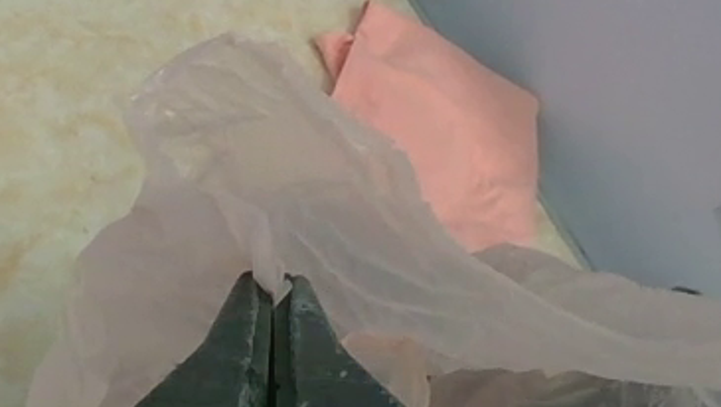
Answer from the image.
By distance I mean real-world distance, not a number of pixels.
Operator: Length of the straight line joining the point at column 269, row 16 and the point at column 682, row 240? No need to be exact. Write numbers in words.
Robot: Forty-seven centimetres
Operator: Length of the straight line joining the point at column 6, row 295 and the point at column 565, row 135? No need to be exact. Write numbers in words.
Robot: Sixty-two centimetres
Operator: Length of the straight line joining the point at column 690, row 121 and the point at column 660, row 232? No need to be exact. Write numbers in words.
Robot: Twelve centimetres
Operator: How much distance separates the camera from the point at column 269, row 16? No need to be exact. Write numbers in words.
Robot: Eighty-five centimetres
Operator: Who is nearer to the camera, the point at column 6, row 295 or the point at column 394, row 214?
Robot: The point at column 394, row 214
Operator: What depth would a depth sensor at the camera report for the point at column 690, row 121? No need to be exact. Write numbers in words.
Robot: Eighty-six centimetres
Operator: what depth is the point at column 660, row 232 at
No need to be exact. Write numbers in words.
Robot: Ninety-one centimetres
